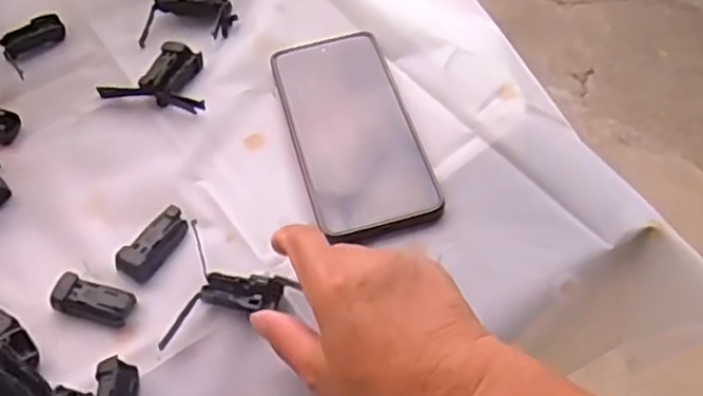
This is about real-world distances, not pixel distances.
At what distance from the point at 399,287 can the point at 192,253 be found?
15.3 cm

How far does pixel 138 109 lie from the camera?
500 millimetres

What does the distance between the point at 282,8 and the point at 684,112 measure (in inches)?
35.30

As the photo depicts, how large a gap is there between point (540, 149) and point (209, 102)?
223 mm

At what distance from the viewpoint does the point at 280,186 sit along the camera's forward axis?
454 mm

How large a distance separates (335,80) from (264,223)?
122mm

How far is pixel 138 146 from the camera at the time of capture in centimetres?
47.3

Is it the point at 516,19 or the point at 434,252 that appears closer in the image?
the point at 434,252

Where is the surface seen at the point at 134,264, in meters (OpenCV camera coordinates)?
(-0.125, 0.038, 0.413)

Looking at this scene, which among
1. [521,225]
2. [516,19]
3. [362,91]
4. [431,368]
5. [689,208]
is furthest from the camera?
[516,19]

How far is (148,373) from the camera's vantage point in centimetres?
38.6

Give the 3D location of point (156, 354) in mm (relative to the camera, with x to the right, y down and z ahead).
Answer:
(-106, 85, 390)

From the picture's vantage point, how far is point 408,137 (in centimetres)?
46.6

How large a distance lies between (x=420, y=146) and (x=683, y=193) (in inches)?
30.43

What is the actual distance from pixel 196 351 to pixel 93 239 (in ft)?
0.34

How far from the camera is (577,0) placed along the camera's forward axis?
141.6 cm

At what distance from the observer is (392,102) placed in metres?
0.49

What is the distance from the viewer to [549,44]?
4.336 feet

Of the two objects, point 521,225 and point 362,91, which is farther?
point 362,91

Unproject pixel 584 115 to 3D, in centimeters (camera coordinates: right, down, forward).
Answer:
(38.8, -13.7, 120.6)

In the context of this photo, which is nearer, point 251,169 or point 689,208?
point 251,169

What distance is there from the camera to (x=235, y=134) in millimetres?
481

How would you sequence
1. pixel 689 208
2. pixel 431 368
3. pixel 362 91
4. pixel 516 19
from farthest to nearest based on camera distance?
1. pixel 516 19
2. pixel 689 208
3. pixel 362 91
4. pixel 431 368
